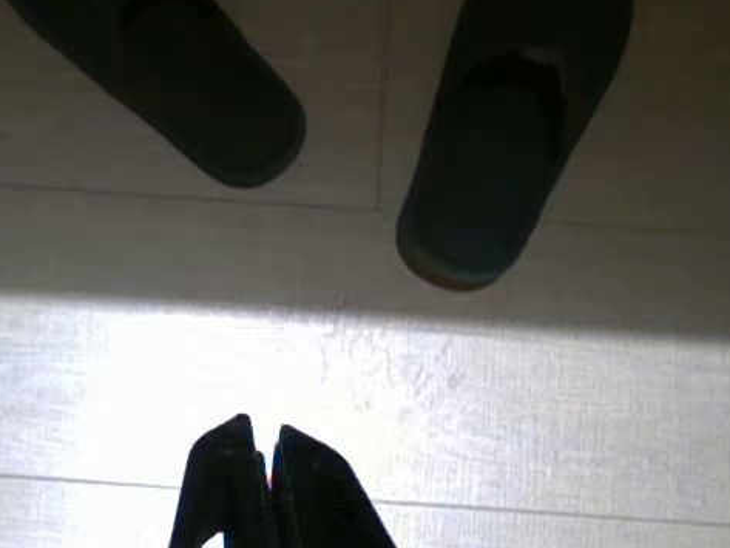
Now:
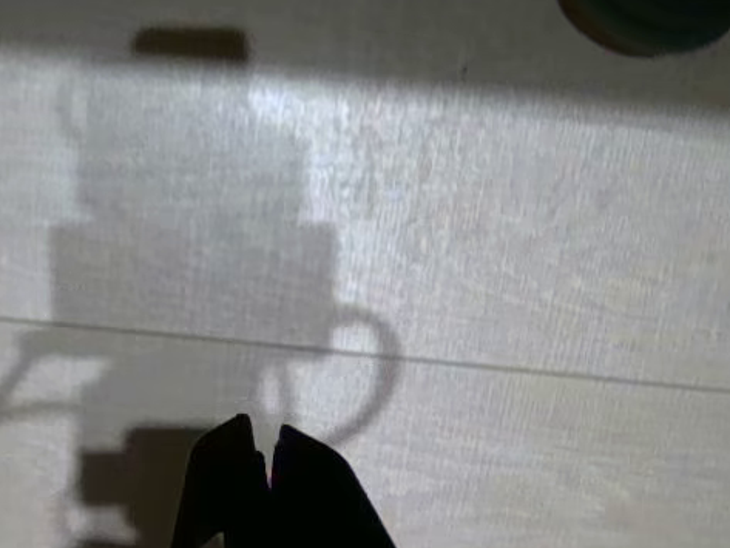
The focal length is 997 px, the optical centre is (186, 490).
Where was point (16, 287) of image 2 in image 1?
[32, 453]
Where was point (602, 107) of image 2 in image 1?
[441, 323]
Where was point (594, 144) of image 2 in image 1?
[439, 346]
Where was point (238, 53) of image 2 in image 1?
[191, 294]
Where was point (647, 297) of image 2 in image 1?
[494, 447]
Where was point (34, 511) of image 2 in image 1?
out of view
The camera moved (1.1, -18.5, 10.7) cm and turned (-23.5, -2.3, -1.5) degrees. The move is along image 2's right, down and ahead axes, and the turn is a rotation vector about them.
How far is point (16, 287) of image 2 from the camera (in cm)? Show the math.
Match in image 1: (32, 453)
Lens distortion: small
With the camera's turn undone = (32, 453) rotated by (23.5, 2.3, 1.5) degrees = (66, 9)
Parallax in y = 9 - 287 = -278 px
Pixels from centre = 9 - 490 = -481 px
Depth = (focal length · move down - pixels from centre · move ahead) / parallax = (997 · (-18.5) - (-481) · 10.7) / (-278) = (-18444.5 - (-5146.7)) / (-278) = -13297.8 / (-278) = 47.8 cm
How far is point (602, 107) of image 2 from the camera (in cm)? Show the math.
Match in image 1: (441, 323)
Lens distortion: small
With the camera's turn undone = (441, 323) rotated by (23.5, 2.3, 1.5) degrees = (545, -154)
Parallax in y = -154 - 107 = -261 px
Pixels from centre = -154 - 490 = -644 px
Depth = (focal length · move down - pixels from centre · move ahead) / parallax = (997 · (-18.5) - (-644) · 10.7) / (-261) = (-18444.5 - (-6890.8)) / (-261) = -11553.7 / (-261) = 44.3 cm
